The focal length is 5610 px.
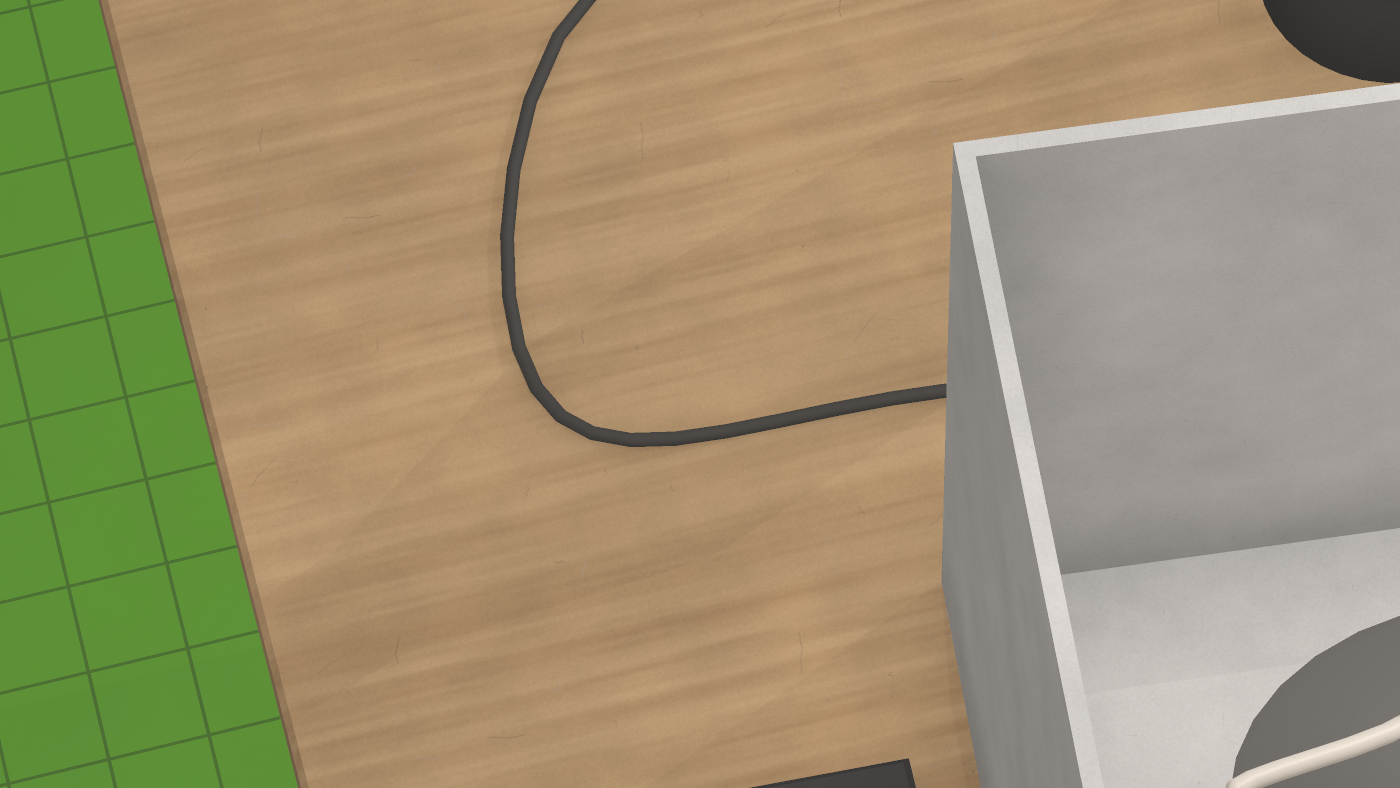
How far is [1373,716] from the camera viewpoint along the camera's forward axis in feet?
4.79

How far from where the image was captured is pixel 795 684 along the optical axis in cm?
154.0

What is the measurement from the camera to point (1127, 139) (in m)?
1.37

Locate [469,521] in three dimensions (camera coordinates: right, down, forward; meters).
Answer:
(-0.065, 0.036, 1.569)

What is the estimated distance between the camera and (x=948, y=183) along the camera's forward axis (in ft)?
5.33

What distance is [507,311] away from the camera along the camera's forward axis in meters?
1.60

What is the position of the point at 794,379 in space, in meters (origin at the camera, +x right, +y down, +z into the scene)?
(0.027, -0.004, 1.590)

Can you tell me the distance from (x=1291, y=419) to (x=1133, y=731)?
9.9 centimetres

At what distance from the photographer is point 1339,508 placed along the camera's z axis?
1.54 m

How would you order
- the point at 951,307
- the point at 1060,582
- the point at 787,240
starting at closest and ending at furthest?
the point at 1060,582, the point at 951,307, the point at 787,240

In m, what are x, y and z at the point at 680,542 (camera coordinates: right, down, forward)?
(-0.005, 0.041, 1.564)

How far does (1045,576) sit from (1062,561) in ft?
0.80

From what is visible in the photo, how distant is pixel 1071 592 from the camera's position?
1.55m

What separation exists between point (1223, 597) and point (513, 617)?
196 millimetres

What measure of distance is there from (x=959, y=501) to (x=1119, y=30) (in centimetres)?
22.9

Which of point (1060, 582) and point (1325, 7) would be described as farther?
point (1325, 7)

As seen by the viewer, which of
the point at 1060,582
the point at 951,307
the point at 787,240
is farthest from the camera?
the point at 787,240

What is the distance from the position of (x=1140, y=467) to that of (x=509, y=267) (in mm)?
208

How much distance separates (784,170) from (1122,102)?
0.332 feet

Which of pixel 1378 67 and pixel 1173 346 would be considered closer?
pixel 1173 346

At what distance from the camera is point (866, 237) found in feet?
5.30

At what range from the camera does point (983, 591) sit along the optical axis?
4.731ft
